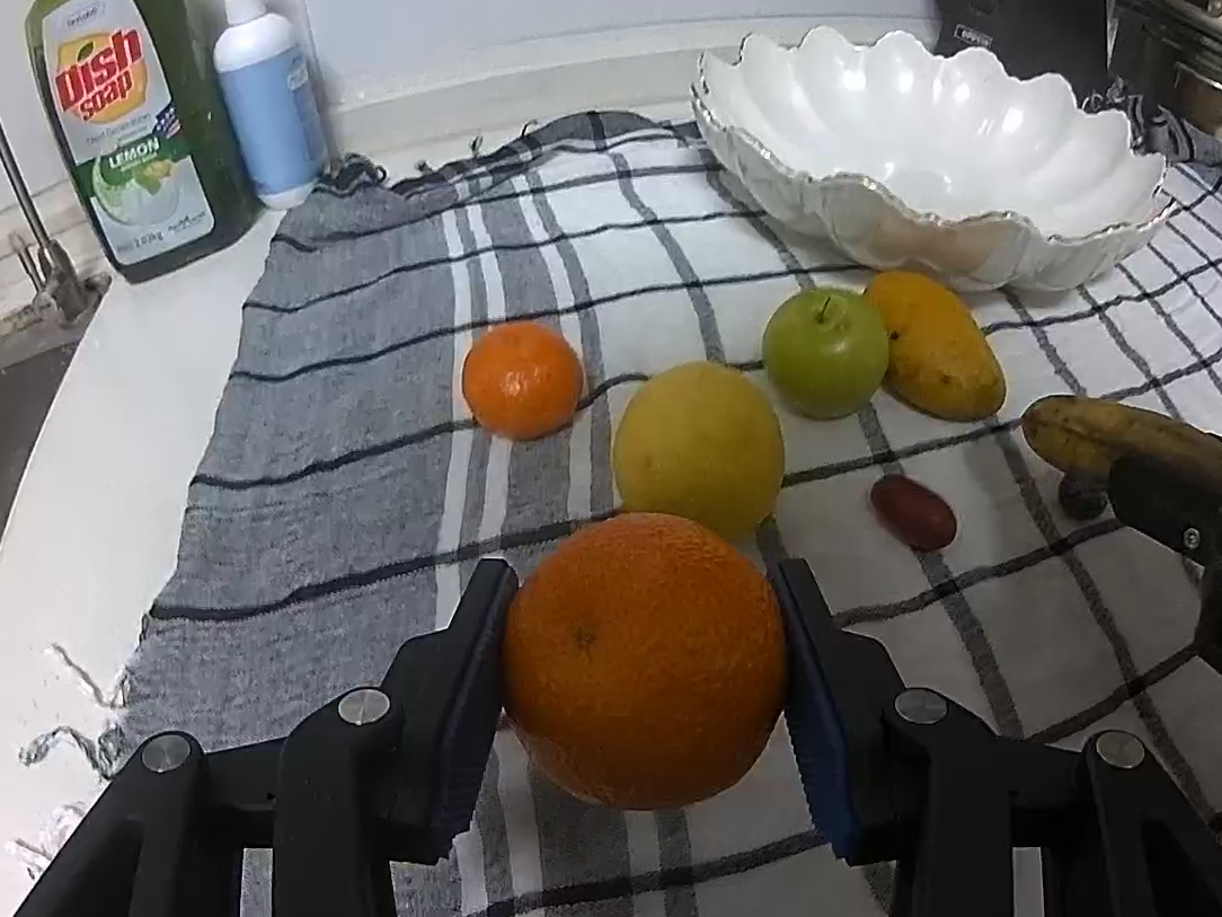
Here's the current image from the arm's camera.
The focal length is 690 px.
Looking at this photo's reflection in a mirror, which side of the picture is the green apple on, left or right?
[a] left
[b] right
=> a
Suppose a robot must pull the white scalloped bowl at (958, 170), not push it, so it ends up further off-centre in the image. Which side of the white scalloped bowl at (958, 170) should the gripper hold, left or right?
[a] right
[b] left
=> a
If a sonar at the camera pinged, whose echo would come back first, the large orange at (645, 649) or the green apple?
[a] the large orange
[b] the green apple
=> a
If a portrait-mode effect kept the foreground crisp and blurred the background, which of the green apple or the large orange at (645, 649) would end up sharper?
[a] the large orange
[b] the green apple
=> a
